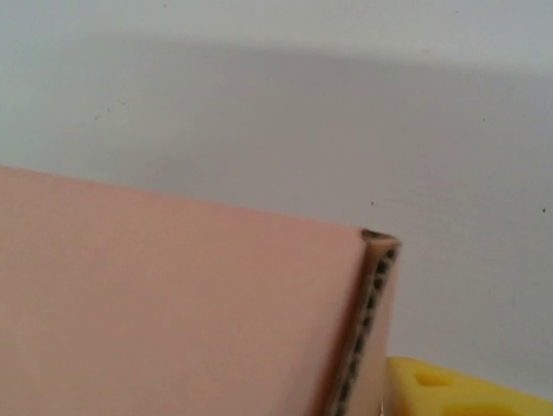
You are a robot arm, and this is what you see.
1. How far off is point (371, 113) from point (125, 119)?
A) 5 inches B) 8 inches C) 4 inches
A
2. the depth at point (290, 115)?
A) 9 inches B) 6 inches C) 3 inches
A
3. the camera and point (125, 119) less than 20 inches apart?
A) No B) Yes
B
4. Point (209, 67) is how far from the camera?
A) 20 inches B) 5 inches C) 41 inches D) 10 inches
D
